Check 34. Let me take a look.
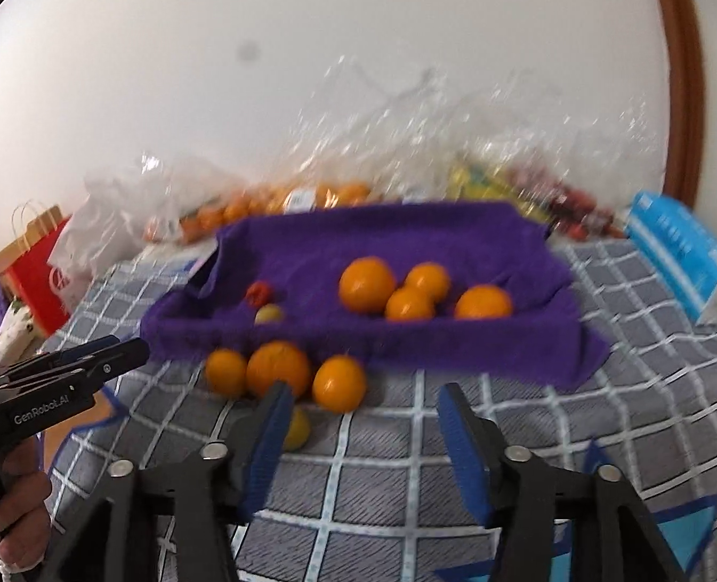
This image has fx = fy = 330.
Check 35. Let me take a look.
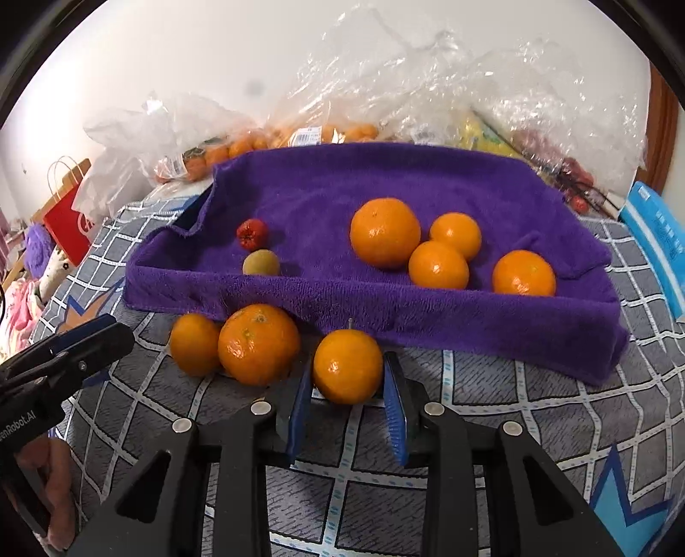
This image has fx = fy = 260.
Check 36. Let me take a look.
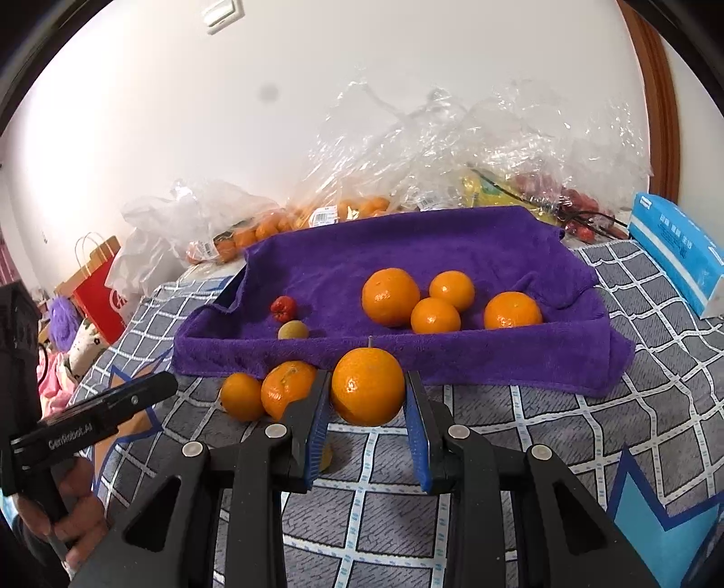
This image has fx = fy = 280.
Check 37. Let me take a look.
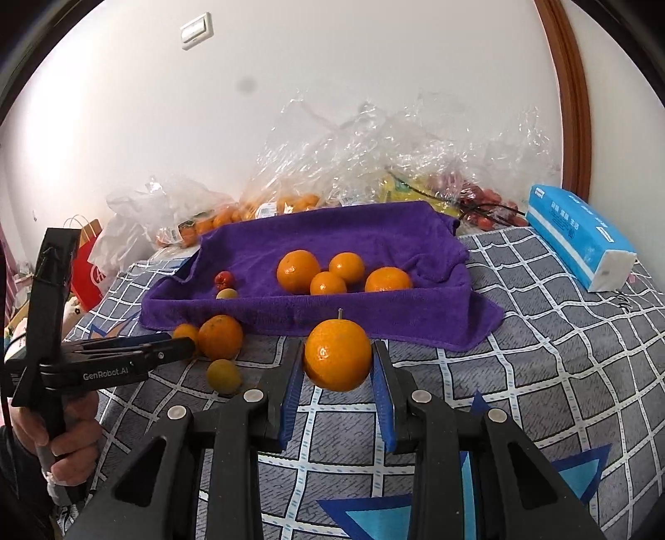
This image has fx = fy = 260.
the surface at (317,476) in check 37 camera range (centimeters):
11.3
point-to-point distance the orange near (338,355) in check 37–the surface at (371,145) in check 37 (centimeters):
37.6
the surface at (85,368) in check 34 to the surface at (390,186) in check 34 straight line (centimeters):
38.1
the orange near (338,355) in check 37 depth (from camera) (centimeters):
10.0
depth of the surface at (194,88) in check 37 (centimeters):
39.0
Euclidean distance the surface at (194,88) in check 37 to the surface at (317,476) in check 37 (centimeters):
69.5
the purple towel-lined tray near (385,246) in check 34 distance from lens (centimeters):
35.0
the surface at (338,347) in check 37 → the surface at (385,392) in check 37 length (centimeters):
2.9
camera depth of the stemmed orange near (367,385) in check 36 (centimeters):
10.0
